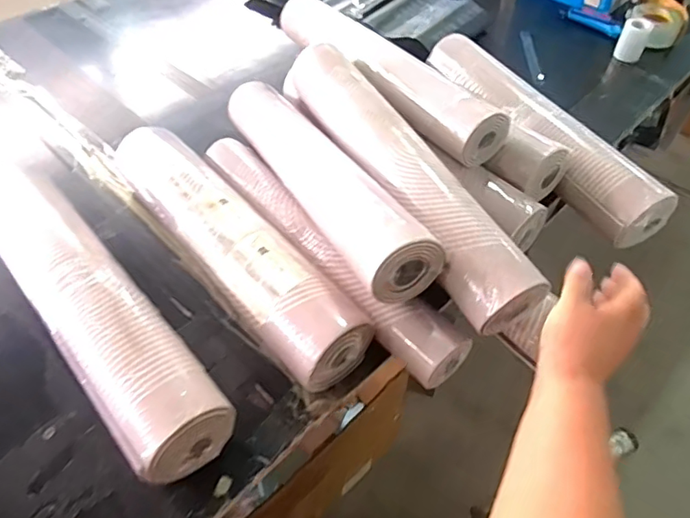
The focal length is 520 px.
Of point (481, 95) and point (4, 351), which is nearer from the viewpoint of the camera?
point (4, 351)

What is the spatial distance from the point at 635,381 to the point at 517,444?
1.731 metres

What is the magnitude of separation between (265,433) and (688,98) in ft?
7.877

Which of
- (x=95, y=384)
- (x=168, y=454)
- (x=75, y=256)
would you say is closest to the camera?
(x=168, y=454)

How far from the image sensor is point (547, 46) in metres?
1.281

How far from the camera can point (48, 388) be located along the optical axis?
24.68 inches

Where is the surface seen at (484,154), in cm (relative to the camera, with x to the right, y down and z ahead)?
(19.8, -14.8, 73.2)

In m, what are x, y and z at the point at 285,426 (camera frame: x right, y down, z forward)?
(-0.069, 0.193, 0.592)

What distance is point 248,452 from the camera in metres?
0.572

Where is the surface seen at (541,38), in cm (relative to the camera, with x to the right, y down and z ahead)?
(49.1, -55.0, 128.9)

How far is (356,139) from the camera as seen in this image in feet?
2.438

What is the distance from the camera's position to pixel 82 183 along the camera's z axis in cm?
87.5

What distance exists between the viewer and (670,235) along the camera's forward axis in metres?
2.098

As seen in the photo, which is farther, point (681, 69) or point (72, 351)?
point (681, 69)

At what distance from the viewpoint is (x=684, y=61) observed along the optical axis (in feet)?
3.577

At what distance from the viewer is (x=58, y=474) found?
1.848 feet

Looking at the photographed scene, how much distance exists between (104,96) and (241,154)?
45.1cm

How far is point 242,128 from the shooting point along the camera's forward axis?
83.8 centimetres

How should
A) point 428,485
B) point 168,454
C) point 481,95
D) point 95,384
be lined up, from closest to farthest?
1. point 168,454
2. point 95,384
3. point 481,95
4. point 428,485

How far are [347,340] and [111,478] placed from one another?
294mm

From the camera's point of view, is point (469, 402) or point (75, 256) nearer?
point (75, 256)

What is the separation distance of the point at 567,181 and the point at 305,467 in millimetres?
711

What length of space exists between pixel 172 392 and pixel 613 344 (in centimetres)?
42.0
